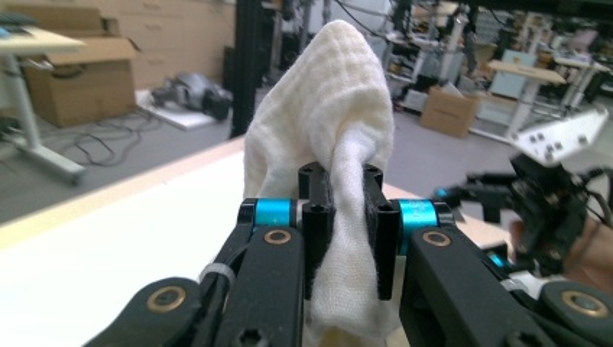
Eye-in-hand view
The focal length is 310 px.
Out of point (x=13, y=174) and point (x=469, y=109), which one is the farther away? point (x=469, y=109)
Point (x=93, y=262) — depth? 0.32 metres
Give me the direct distance from point (x=13, y=174) to point (x=469, y=109). 3.23 metres
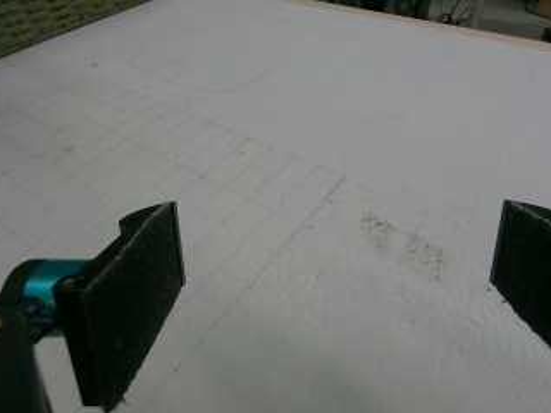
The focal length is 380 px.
Out of point (x=415, y=172) and point (x=519, y=81), which one is the farther away? point (x=519, y=81)
Point (x=197, y=47) — depth? 0.39 metres
Give me the direct distance from point (x=450, y=312) to point (x=179, y=36). 0.39 metres
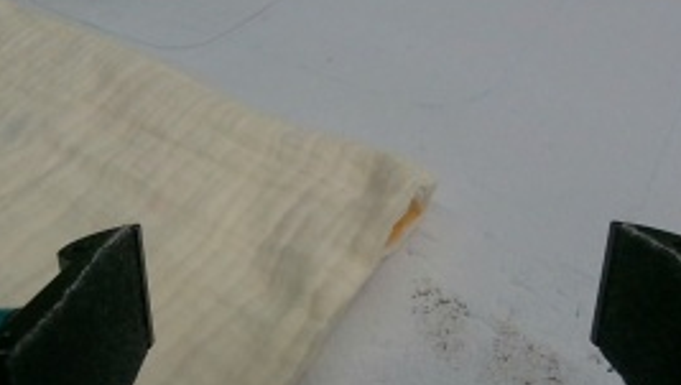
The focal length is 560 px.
Out of point (x=172, y=189) and point (x=19, y=266), which one is the farther away? point (x=172, y=189)
Point (x=549, y=144) — depth? 0.23 metres
Give me the direct distance from point (x=297, y=52) to point (x=549, y=144). 0.13 metres
